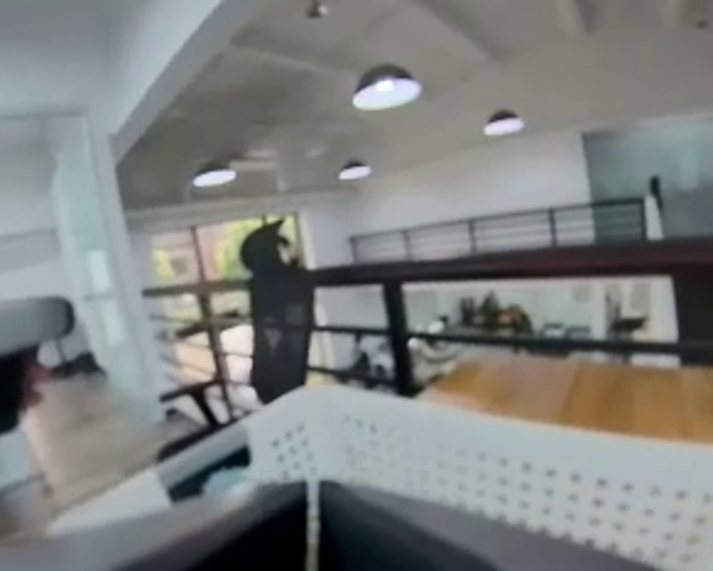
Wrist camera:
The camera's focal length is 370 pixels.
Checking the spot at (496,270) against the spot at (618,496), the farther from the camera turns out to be the spot at (496,270).
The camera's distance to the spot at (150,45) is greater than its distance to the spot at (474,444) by 140 centimeters.
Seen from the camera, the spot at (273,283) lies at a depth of 117 centimeters.
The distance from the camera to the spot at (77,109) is 198 centimeters.
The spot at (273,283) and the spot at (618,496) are 108 centimeters apart.
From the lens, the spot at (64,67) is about 189 centimeters away.
